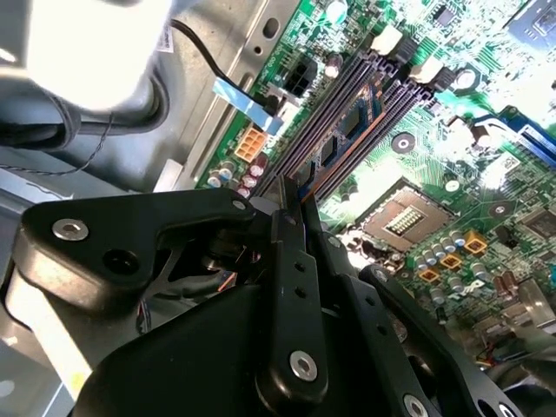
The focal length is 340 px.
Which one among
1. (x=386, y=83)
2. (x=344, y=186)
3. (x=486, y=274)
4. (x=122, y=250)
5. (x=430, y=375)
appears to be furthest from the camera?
(x=486, y=274)

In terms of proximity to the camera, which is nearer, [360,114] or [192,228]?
[192,228]

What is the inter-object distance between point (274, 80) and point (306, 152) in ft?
0.125

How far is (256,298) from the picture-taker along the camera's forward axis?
0.271 ft

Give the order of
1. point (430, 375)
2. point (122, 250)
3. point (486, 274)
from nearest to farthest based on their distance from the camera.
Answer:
point (122, 250) < point (430, 375) < point (486, 274)

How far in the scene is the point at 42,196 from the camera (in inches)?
6.69

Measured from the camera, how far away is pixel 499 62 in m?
0.149

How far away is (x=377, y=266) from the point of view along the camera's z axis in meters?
0.122

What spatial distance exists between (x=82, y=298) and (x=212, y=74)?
0.477 ft

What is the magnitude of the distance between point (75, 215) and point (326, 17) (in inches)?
4.98

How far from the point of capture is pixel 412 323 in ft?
0.329

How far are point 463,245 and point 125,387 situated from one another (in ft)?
0.693

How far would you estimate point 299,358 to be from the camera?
0.207 feet

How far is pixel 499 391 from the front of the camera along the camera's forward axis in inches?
3.34

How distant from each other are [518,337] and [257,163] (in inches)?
8.78

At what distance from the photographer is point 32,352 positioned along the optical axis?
72mm

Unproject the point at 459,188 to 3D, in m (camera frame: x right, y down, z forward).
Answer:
(0.103, -0.011, 0.193)

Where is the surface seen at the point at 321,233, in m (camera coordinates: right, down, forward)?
(0.016, 0.009, 0.125)

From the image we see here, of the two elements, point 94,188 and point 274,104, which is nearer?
point 274,104

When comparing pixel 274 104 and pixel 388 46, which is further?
pixel 274 104

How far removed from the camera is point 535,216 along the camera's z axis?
0.198 metres

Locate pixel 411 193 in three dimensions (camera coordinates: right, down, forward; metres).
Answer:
(0.077, -0.008, 0.196)
